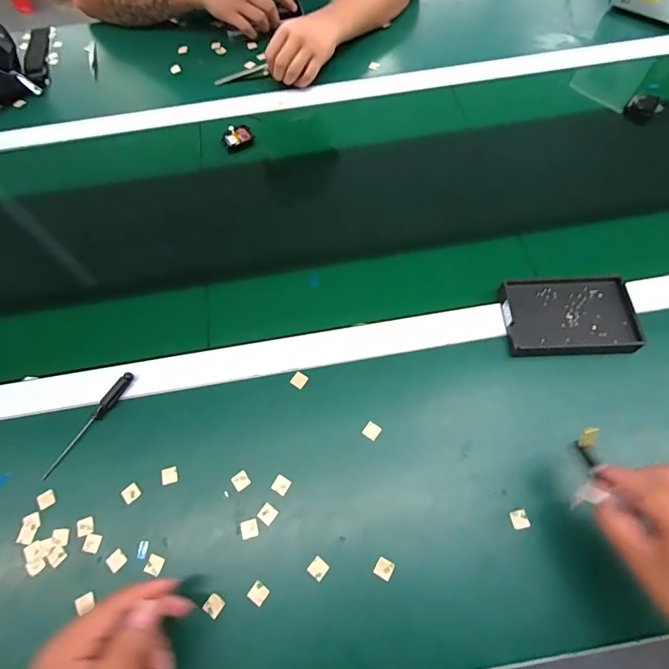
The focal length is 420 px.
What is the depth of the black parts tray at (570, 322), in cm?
48.2
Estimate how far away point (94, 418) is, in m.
0.45
